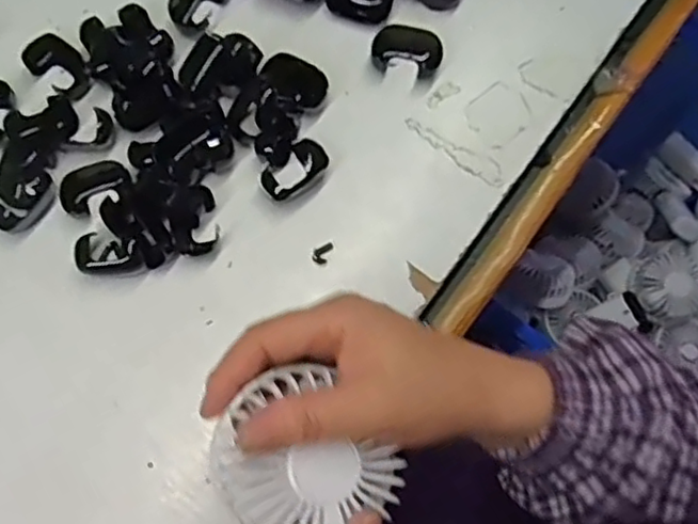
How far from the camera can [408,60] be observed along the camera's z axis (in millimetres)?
458

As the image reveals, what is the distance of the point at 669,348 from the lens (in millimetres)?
952

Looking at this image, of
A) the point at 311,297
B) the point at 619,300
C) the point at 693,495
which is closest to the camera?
the point at 693,495

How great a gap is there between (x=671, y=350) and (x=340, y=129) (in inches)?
27.22

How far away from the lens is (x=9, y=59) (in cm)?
44.4

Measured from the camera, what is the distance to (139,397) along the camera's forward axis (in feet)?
1.29

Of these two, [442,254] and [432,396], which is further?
[442,254]

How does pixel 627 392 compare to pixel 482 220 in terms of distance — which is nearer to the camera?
pixel 627 392

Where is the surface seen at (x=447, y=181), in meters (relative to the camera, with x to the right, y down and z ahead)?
(0.059, -0.048, 0.439)

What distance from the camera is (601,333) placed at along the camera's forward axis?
14.27 inches

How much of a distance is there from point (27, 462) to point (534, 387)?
0.28 meters

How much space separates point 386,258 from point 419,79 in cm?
11.9

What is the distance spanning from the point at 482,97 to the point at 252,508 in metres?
0.29

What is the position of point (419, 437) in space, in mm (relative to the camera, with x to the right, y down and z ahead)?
(31, 77, 307)

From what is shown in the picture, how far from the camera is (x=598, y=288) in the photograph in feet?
3.22

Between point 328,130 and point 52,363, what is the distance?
0.713 ft

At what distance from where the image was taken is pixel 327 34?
0.46 metres

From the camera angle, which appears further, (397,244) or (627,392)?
(397,244)

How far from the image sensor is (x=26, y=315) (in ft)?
1.32

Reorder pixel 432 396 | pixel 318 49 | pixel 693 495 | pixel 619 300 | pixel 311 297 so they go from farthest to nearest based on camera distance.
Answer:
1. pixel 619 300
2. pixel 318 49
3. pixel 311 297
4. pixel 693 495
5. pixel 432 396

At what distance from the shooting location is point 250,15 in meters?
0.46

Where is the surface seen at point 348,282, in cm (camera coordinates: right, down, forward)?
(-0.1, 1.3, 41.8)

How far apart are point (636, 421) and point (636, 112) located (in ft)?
2.83
